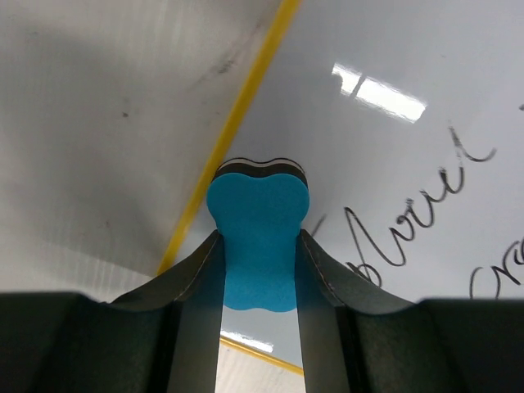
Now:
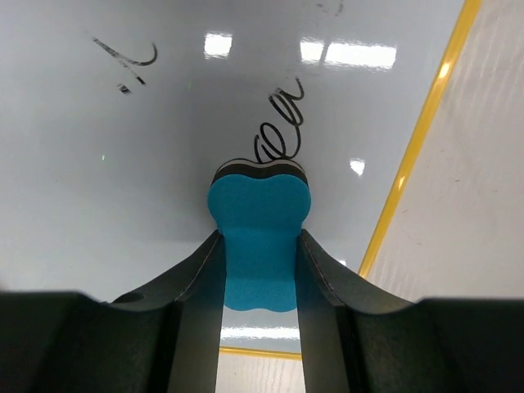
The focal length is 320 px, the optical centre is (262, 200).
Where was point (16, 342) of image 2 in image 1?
on the gripper
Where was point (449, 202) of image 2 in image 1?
out of view
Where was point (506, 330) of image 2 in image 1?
on the gripper
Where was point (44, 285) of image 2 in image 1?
hidden
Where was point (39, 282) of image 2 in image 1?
hidden
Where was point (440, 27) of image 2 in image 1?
out of view
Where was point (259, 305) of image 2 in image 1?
moved
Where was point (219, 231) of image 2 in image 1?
on the gripper
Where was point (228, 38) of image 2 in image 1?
out of view
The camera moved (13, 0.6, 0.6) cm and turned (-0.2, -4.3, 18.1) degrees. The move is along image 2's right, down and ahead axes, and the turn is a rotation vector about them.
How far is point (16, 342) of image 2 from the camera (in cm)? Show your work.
Same point in image 1: it moves with the camera, so can't triangulate
Estimated depth ~ 3.2 cm
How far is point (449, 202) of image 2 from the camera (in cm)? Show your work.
Same point in image 1: out of view, so can't triangulate
Estimated depth ~ 15.3 cm
